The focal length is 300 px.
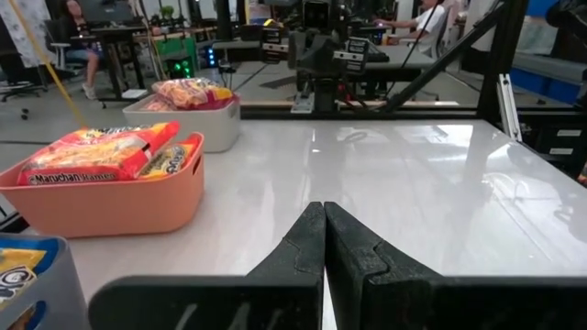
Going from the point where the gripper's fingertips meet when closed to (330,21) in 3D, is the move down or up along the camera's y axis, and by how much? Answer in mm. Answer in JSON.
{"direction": "up", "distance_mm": 258}

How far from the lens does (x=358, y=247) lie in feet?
0.231

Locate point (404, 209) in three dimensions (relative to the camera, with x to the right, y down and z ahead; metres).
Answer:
(0.138, 0.052, 0.376)

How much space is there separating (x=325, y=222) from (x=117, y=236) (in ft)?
1.119

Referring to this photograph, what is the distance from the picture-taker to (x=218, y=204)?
0.401m

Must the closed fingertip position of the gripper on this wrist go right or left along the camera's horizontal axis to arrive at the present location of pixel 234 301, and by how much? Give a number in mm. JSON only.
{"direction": "left", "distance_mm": 17}

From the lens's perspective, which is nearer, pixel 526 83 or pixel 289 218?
pixel 289 218

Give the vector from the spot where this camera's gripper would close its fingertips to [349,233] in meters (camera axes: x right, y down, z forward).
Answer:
(0.004, -0.002, -0.031)

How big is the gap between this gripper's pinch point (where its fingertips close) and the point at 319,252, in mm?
42

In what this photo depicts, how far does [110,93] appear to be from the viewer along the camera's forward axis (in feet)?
14.296

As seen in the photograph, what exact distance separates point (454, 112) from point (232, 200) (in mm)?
560

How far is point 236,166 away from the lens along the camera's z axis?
19.71 inches

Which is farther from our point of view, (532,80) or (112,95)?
(112,95)

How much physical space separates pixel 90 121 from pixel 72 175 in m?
3.869

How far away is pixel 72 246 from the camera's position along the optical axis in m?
0.333

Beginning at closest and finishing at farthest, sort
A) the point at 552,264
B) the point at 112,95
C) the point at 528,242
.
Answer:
the point at 552,264 → the point at 528,242 → the point at 112,95

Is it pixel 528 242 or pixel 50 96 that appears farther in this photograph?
pixel 50 96

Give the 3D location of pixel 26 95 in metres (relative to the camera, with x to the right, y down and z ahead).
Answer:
(-4.322, -1.161, 4.720)

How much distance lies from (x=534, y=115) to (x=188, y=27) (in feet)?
17.708

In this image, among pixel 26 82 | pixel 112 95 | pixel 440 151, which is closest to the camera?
pixel 440 151

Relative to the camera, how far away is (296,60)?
0.444 meters

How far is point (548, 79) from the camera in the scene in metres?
2.403

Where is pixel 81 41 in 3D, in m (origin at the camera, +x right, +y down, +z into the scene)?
(-2.687, -1.585, 3.685)

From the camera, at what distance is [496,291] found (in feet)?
0.115

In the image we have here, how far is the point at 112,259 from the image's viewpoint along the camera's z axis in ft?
1.023

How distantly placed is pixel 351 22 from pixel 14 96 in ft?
19.985

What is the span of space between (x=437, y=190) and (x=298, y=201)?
7.63 inches
